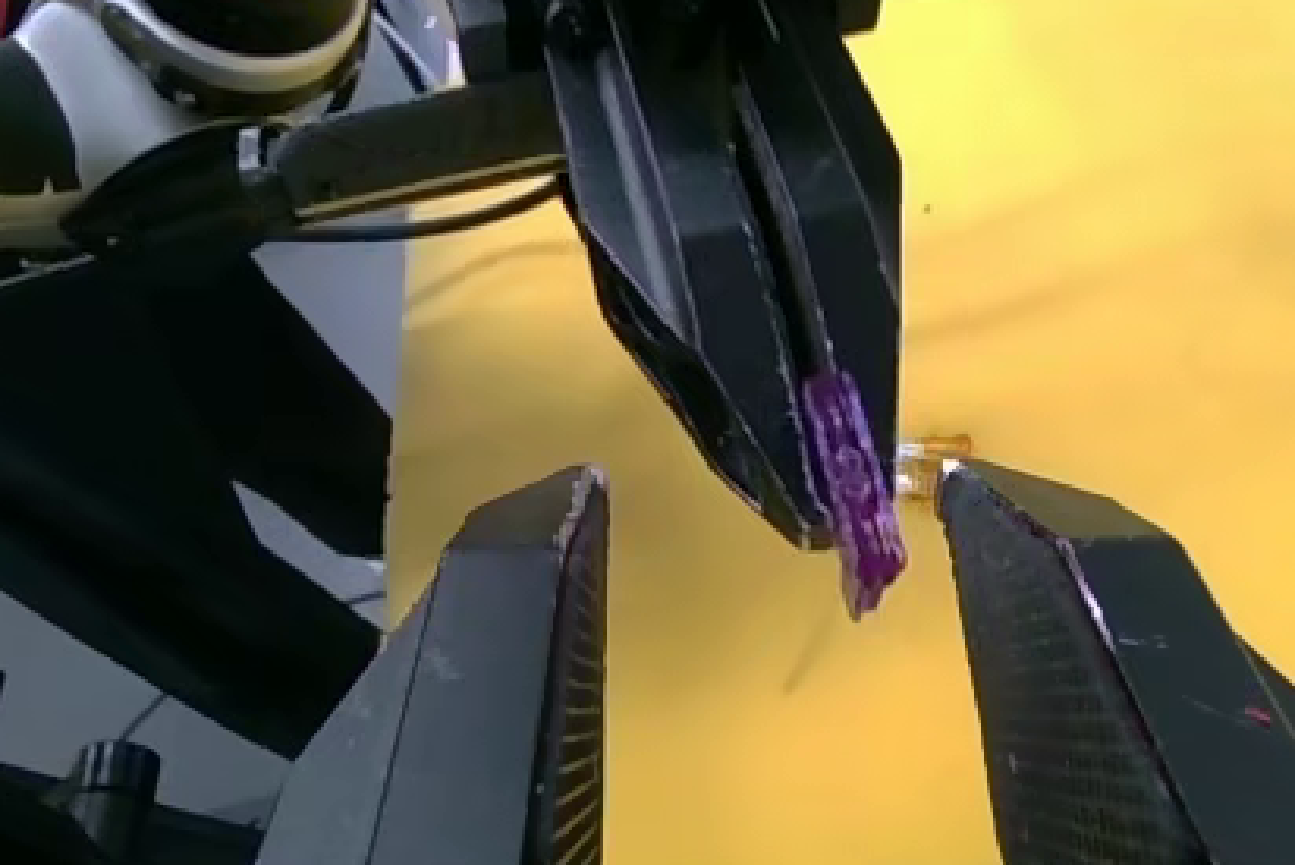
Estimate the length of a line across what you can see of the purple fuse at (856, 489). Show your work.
True span ≈ 2.1 cm
Edges: (823, 364), (883, 592)
Apparent span = sqrt((883 - 823)^2 + (592 - 364)^2) = 236 px
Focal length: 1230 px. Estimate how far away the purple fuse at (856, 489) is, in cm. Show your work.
Depth = focal length * true span / apparent span = 1230 * 2.1 / 236 = 10.9 cm
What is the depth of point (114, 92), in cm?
30.3
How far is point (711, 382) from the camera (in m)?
0.113
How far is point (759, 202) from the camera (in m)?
0.127
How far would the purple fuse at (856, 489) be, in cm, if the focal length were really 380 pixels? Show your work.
Depth = focal length * true span / apparent span = 380 * 2.1 / 236 = 3.4 cm
